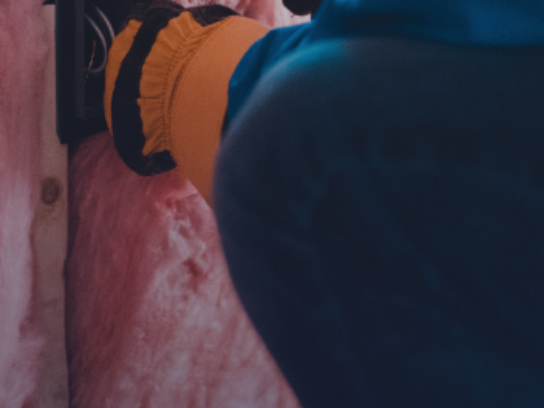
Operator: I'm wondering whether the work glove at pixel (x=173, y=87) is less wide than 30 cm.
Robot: Yes.
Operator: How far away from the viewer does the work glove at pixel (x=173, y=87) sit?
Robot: 114.6 cm.
